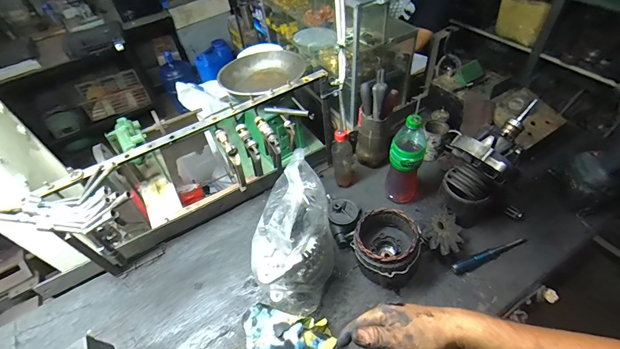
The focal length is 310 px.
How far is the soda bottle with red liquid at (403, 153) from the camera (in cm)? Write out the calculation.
Endpoints: (416, 114), (395, 202)
Real size ≈ 22.1 cm
Size in the image = √((416 - 395)² + (202 - 114)²) = 90 px
Depth = focal length · real size / size in the image = 310 · 22.1 / 90 = 76.1 cm
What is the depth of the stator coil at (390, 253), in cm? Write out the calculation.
Endpoints: (386, 207), (386, 288)
Real size ≈ 18.1 cm
Size in the image = 288 - 207 = 81 px
Depth = focal length · real size / size in the image = 310 · 18.1 / 81 = 69.3 cm
